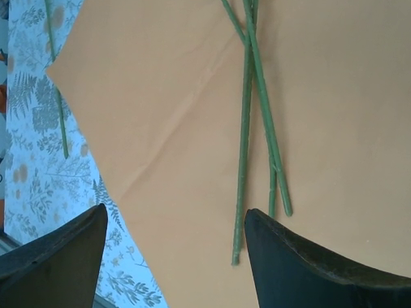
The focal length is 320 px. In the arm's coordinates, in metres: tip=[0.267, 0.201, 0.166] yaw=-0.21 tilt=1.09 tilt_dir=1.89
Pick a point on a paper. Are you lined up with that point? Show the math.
Paper: at (161, 102)
Going straight down, the gripper lands at: (307, 199)
Error right in the picture ≈ -0.165 m
Error up in the picture ≈ 0.103 m
Picture right, in the arm's axes = (cos(yaw), sin(yaw)) = (cos(-0.21), sin(-0.21)) = (0.978, -0.208)
Picture up, in the arm's axes = (-sin(yaw), cos(yaw)) = (0.208, 0.978)
Move = error right × picture right + error up × picture up = -0.165 × (0.978, -0.208) + 0.103 × (0.208, 0.978) = (-0.140, 0.135) m
New position = tip + move = (0.267, 0.201) + (-0.140, 0.135) = (0.127, 0.336) m
Distance to move = √((-0.140)² + 0.135²) = 0.194 m
Lined up (within 0.02 m)? 0.194 ≥ 0.02, so no
